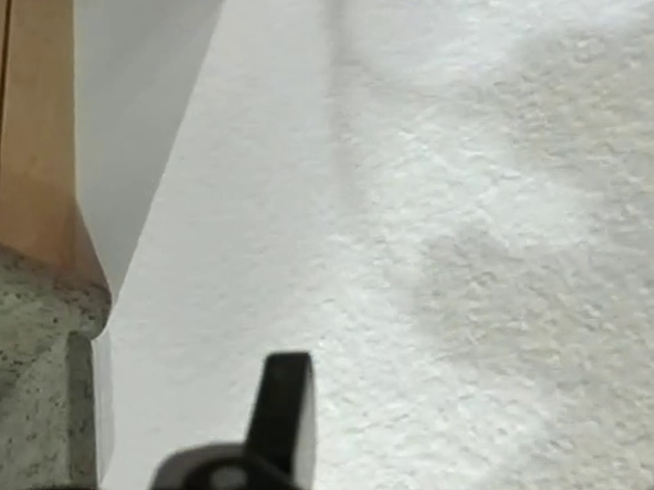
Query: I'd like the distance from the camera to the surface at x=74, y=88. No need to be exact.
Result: about 813 millimetres
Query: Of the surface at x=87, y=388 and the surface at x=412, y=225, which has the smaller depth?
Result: the surface at x=412, y=225
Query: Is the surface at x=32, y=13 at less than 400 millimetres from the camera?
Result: no
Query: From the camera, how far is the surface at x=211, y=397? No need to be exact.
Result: about 451 millimetres
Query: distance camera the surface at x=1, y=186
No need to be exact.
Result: about 650 millimetres
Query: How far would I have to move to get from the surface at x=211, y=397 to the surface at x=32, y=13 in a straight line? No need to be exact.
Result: about 527 millimetres
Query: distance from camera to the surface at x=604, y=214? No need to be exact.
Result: about 310 millimetres
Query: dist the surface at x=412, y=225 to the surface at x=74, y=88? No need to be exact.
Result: about 506 millimetres
